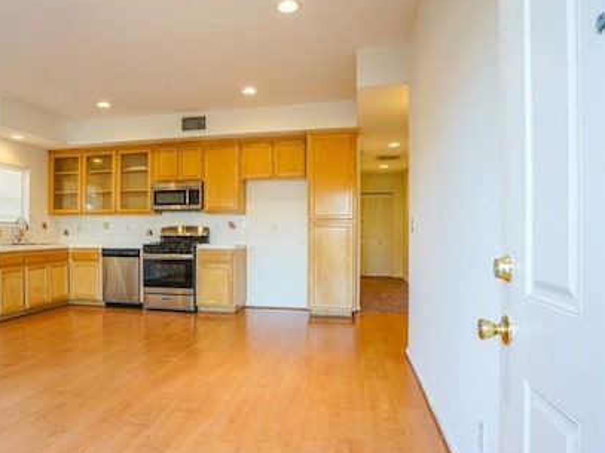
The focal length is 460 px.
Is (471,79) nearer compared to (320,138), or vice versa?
(471,79)

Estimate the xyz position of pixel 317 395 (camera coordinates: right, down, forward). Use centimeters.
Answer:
(8, 108, 298)

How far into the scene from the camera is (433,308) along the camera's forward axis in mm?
2845

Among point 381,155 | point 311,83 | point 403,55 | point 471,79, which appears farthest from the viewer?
point 381,155

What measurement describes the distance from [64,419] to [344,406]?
161cm

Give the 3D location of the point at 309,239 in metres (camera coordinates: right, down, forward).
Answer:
(0.06, 0.16, 5.71)

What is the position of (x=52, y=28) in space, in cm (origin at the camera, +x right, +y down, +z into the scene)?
(-192, -152, 330)

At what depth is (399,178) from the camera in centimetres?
1092

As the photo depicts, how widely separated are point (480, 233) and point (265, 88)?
3.72 meters

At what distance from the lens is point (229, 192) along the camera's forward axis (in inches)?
237

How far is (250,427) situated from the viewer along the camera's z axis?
245cm

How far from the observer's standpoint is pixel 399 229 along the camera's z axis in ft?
35.1

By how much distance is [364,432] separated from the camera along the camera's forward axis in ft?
8.07

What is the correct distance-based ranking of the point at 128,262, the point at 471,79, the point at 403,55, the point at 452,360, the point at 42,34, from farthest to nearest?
the point at 128,262
the point at 403,55
the point at 42,34
the point at 452,360
the point at 471,79

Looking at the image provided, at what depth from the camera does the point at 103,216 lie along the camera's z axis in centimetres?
655

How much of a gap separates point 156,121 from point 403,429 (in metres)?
4.99

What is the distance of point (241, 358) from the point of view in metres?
3.74

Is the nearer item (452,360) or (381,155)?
(452,360)

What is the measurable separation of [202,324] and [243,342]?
3.10ft

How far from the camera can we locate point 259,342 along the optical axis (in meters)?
4.32

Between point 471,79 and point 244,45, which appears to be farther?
point 244,45

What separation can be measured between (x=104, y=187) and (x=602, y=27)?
6.59 m

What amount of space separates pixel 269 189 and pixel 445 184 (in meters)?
3.97
